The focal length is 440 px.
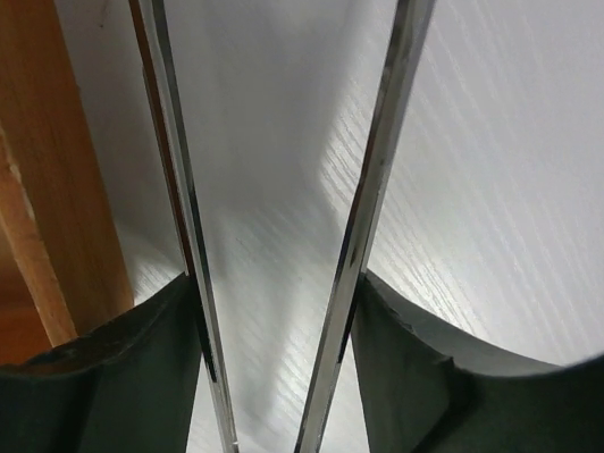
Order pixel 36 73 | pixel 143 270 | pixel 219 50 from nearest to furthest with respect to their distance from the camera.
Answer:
pixel 36 73, pixel 219 50, pixel 143 270

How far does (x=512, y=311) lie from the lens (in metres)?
0.19

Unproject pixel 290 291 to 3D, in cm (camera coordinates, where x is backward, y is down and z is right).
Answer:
(-16.2, 2.3, -0.4)

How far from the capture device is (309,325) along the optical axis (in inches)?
6.76

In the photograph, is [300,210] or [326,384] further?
[326,384]

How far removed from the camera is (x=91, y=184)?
11.7 cm

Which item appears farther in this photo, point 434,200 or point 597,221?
point 597,221

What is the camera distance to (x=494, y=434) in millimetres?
55

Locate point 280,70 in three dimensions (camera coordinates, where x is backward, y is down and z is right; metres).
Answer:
(-0.123, -0.044, -0.006)

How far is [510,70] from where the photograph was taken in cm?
13.7

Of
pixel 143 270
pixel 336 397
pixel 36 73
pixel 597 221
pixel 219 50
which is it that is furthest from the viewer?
pixel 336 397

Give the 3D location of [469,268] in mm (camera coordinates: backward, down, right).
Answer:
(-174, 16, 64)

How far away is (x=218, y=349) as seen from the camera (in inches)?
6.61

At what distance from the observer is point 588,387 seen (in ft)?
0.13

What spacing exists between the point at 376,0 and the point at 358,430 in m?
0.18

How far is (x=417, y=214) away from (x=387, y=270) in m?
0.02

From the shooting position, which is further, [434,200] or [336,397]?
[336,397]

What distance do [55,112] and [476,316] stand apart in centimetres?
16.9

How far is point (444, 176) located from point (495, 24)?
0.157 feet

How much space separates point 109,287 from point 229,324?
53mm

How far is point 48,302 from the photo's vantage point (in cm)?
9.0

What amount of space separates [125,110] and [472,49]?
102 millimetres

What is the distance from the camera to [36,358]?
7.0cm
